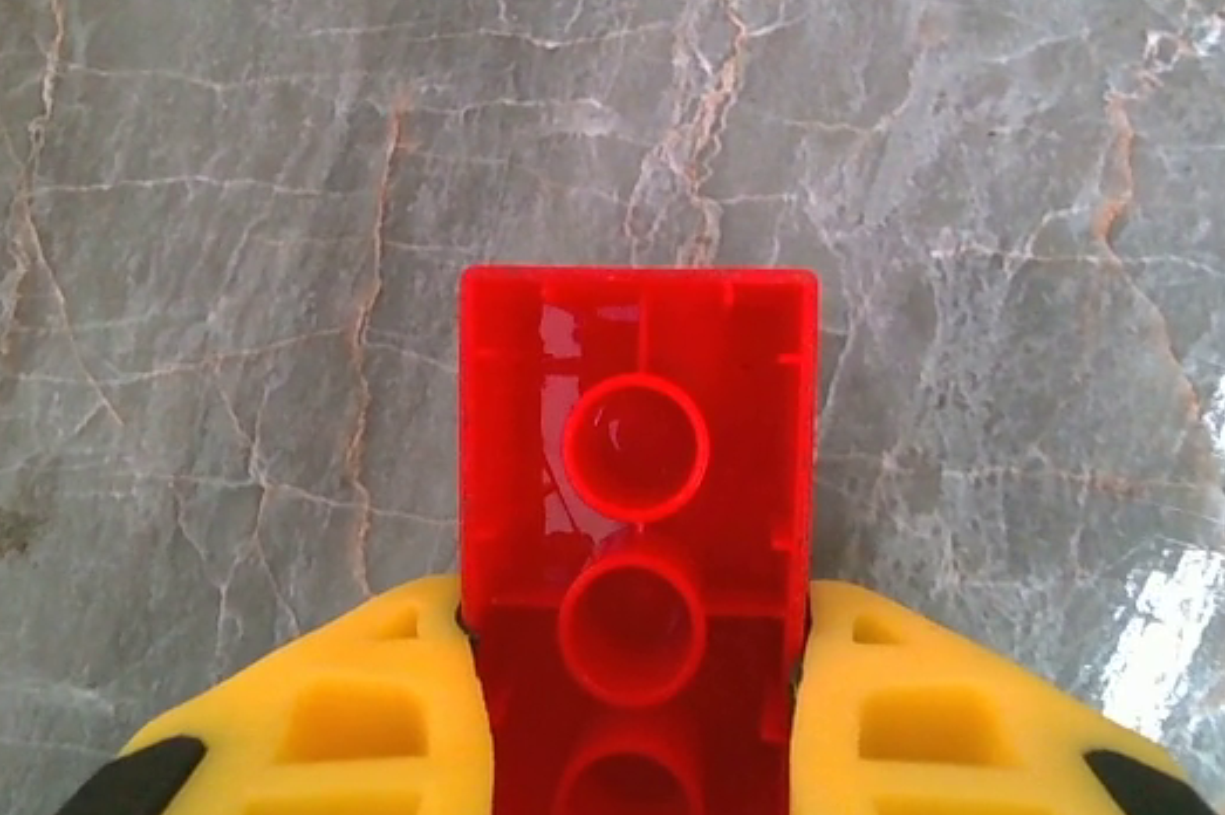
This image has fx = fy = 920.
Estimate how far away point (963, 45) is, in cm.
10.6
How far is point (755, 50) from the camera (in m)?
0.11
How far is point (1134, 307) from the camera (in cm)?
10.0
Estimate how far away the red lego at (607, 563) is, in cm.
7.8
